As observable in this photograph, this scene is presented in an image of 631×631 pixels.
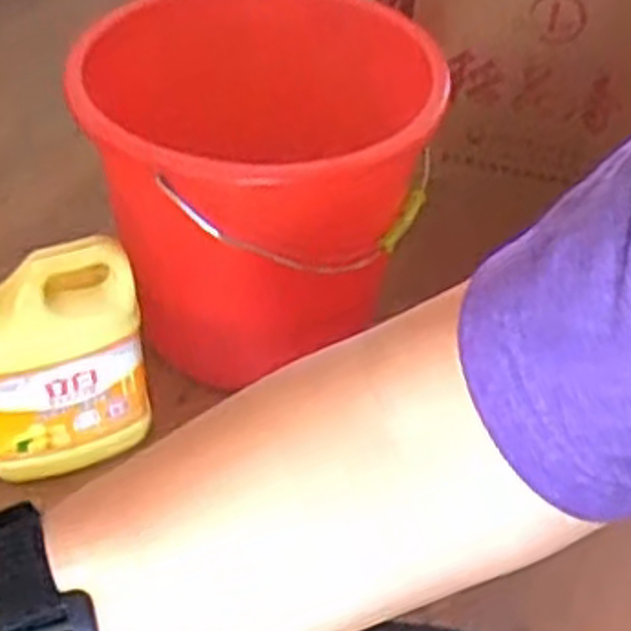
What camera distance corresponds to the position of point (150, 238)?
0.838 metres

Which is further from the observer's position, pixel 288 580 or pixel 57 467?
pixel 57 467

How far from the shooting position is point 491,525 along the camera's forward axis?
1.108 ft

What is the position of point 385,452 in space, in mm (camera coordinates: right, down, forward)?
(22, 43, 332)

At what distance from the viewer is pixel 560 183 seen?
3.936 ft

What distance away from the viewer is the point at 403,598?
34.3 cm

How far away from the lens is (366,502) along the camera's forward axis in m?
0.334

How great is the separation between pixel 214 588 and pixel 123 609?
0.097ft

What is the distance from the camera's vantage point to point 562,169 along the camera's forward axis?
3.900 ft

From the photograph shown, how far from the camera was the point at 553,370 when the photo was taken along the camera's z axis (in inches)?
11.37

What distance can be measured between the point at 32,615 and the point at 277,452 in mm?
92

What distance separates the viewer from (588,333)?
28.3 centimetres

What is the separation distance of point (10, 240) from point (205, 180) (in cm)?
50.1

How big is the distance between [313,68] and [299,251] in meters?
0.225

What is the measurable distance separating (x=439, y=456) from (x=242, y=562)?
0.071m

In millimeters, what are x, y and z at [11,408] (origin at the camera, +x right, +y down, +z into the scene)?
(-242, 74, 822)

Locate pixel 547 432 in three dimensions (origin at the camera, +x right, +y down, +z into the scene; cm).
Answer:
(6.5, 3.3, 29.7)

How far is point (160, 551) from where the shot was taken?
329mm

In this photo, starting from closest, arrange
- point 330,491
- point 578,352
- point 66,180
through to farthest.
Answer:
point 578,352, point 330,491, point 66,180

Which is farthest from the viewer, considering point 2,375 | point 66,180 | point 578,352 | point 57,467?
point 66,180

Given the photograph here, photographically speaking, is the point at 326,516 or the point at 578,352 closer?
the point at 578,352

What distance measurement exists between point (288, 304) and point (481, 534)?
2.111 ft

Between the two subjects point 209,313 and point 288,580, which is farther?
point 209,313
